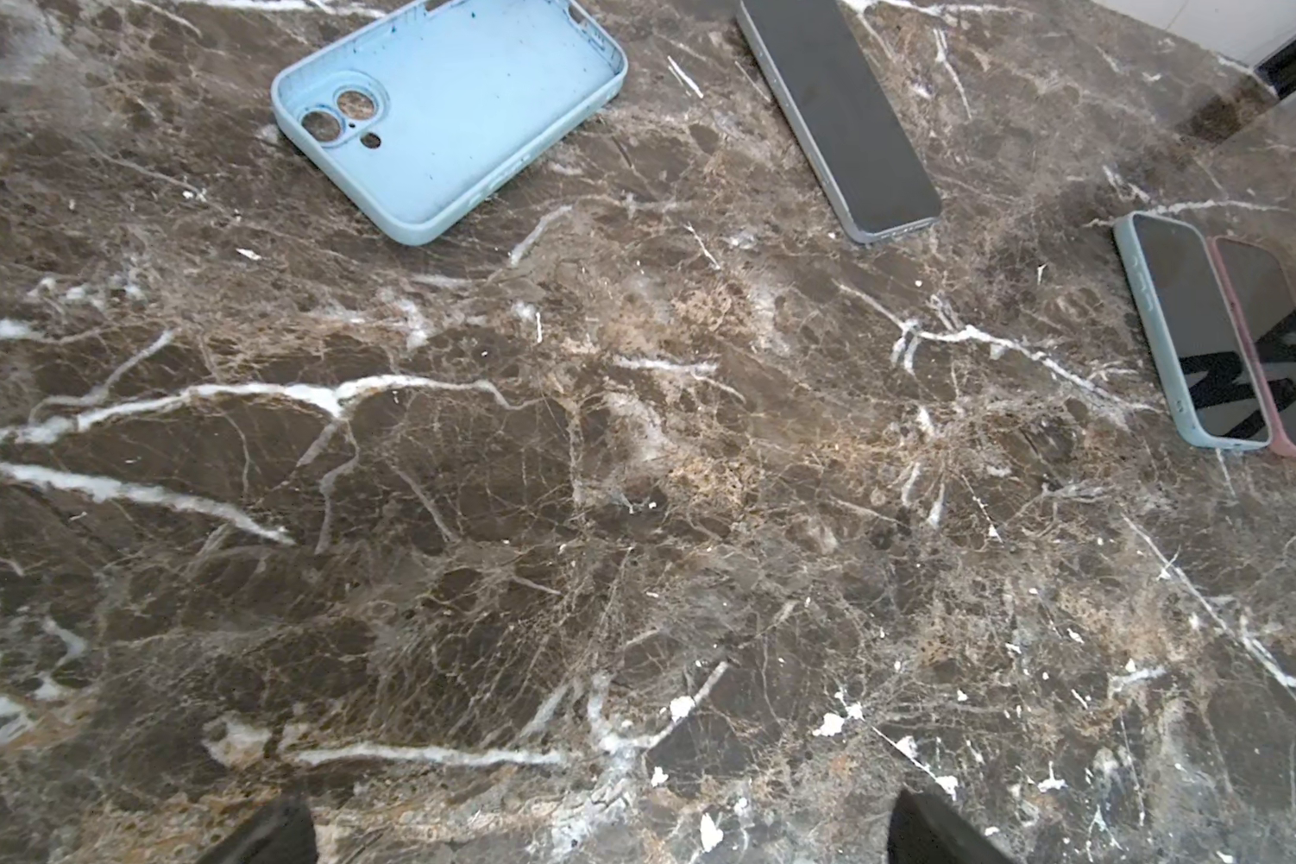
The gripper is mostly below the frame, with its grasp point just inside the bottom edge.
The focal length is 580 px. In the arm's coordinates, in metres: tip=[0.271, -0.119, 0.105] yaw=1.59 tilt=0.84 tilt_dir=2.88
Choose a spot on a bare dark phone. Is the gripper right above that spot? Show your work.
Bare dark phone: at (878, 187)
Where the gripper would land: (504, 782)
Gap right in the picture ≈ 0.185 m
Gap up in the picture ≈ 0.266 m
Picture right, in the arm's axes = (cos(yaw), sin(yaw)) = (cos(1.59), sin(1.59)) = (-0.019, 1.000)
Picture up, in the arm's axes = (-sin(yaw), cos(yaw)) = (-1.000, -0.019)
Move = gap right × picture right + gap up × picture up = 0.185 × (-0.019, 1.000) + 0.266 × (-1.000, -0.019) = (-0.270, 0.180) m
New position = tip + move = (0.271, -0.119) + (-0.270, 0.180) = (0.001, 0.061) m
Length of the move = √((-0.270)² + 0.180²) = 0.324 m
Lined up (within 0.02 m)? 0.324 ≥ 0.02, so no
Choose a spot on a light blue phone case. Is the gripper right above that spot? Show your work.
Light blue phone case: at (493, 65)
Where the gripper would land: (504, 782)
Gap right in the picture ≈ -0.019 m
Gap up in the picture ≈ 0.274 m
Picture right, in the arm's axes = (cos(yaw), sin(yaw)) = (cos(1.59), sin(1.59)) = (-0.019, 1.000)
Picture up, in the arm's axes = (-sin(yaw), cos(yaw)) = (-1.000, -0.019)
Move = gap right × picture right + gap up × picture up = -0.019 × (-0.019, 1.000) + 0.274 × (-1.000, -0.019) = (-0.274, -0.024) m
New position = tip + move = (0.271, -0.119) + (-0.274, -0.024) = (-0.003, -0.143) m
Length of the move = √((-0.274)² + (-0.024)²) = 0.275 m
Lined up (within 0.02 m)? 0.275 ≥ 0.02, so no
